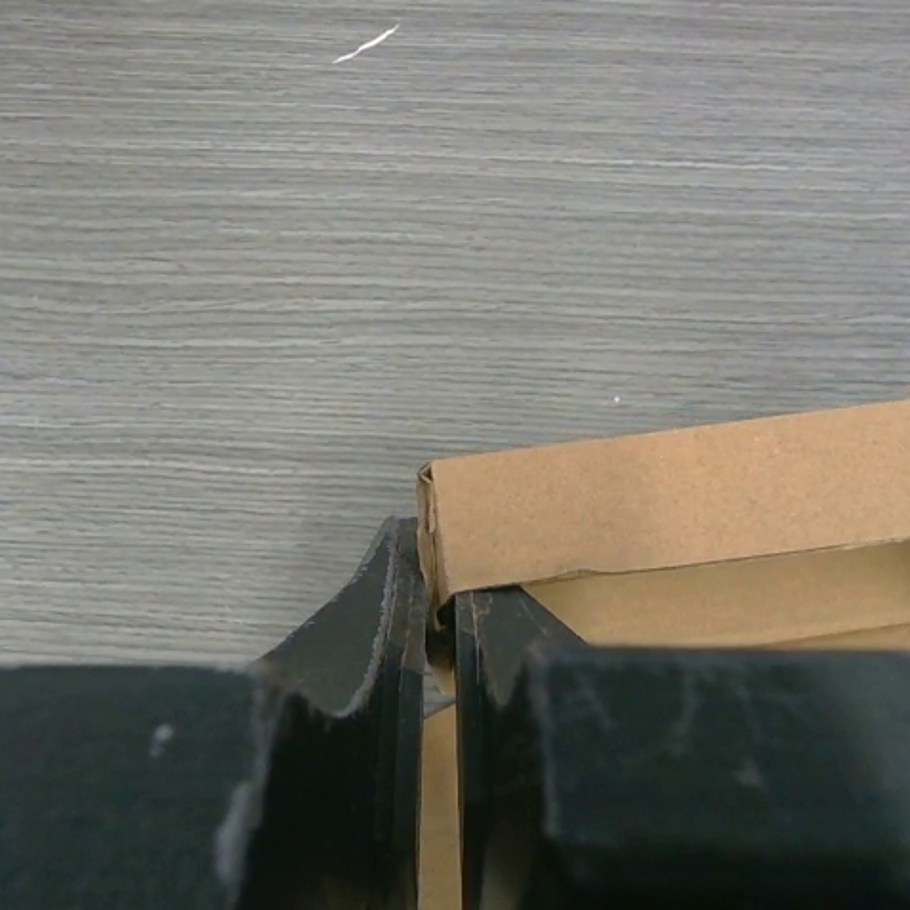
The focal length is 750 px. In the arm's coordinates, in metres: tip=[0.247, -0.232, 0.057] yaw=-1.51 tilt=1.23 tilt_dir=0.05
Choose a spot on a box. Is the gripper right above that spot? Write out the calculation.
Box: pixel (880, 527)
Going straight down, the gripper lands at: (439, 548)
Error right in the image ~ 0.063 m
Error up in the image ~ -0.008 m, after correcting for the viewing angle (in raw pixels, the point is above the landing spot)
Image right, in the arm's axes = (cos(yaw), sin(yaw)) = (cos(-1.51), sin(-1.51)) = (0.061, -0.998)
Image up, in the arm's axes = (-sin(yaw), cos(yaw)) = (0.998, 0.061)
Move = error right * image right + error up * image up = 0.063 * (0.061, -0.998) + (-0.008) * (0.998, 0.061) = (-0.004, -0.063) m
New position = tip + move = (0.247, -0.232) + (-0.004, -0.063) = (0.243, -0.295) m
Distance to move = sqrt((-0.004)**2 + (-0.063)**2) = 0.063 m
Lined up (within 0.02 m)? 0.063 >= 0.02, so no
